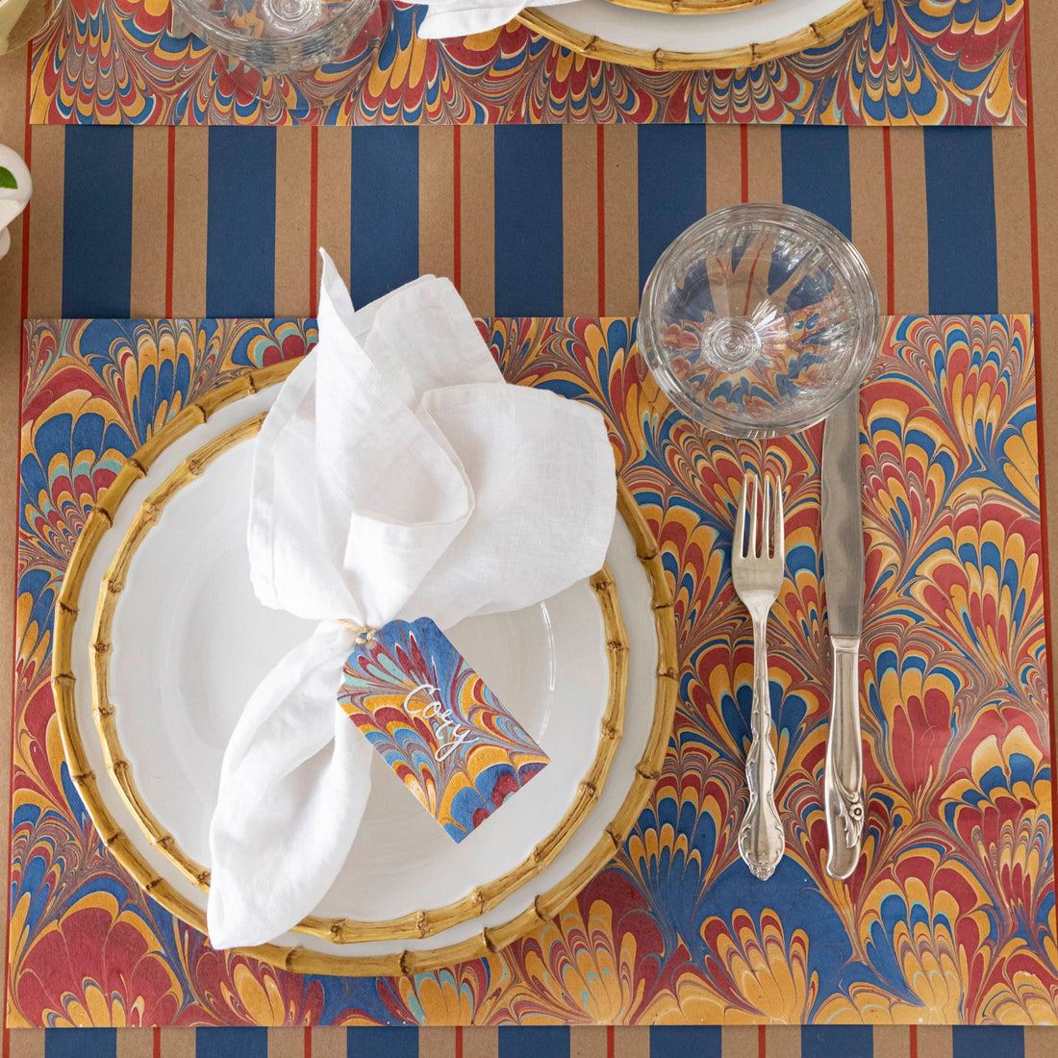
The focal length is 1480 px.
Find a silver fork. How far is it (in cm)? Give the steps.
Location: (760, 601)
Endpoints: (757, 480), (763, 877)
Apparent size = √((763 − 757)² + (877 − 480)²) = 397 px
Physical size ≈ 17.3 cm
Depth = focal length × physical size ÷ apparent size = 1480 × 17.3 ÷ 397 = 64.5 cm
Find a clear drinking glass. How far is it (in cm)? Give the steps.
Location: (760, 319)
Endpoints: (649, 364), (869, 275)
Apparent size = √((869 − 649)² + (364 − 275)²) = 237 px
Physical size ≈ 10.5 cm
Depth = focal length × physical size ÷ apparent size = 1480 × 10.5 ÷ 237 = 65.6 cm
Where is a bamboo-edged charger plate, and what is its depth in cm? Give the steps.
Location: (218, 646)
Endpoints: (62, 604), (633, 820)
Apparent size = √((633 − 62)² + (820 − 604)²) = 610 px
Physical size ≈ 25.8 cm
Depth = focal length × physical size ÷ apparent size = 1480 × 25.8 ÷ 610 = 62.6 cm
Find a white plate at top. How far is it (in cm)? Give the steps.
Location: (240, 643)
Endpoints: (113, 617), (574, 792)
Apparent size = √((574 − 113)² + (792 − 617)²) = 493 px
Physical size ≈ 20.8 cm
Depth = focal length × physical size ÷ apparent size = 1480 × 20.8 ÷ 493 = 62.4 cm
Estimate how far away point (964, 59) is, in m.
0.67
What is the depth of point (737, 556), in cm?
65.1
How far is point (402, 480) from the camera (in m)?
0.58
